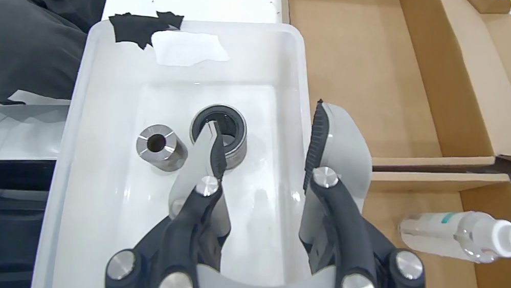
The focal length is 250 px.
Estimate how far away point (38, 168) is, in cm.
48.5
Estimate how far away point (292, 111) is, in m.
0.247
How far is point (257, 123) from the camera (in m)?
0.308
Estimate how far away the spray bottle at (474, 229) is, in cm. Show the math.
Physical size ≈ 4.1 cm
Edges: (468, 261), (478, 211)
Size in the image = √((478 - 468)² + (261 - 211)²) = 51 px
Distance from the camera = focal length × physical size / size in the image = 250 × 4.1 / 51 = 20.1 cm
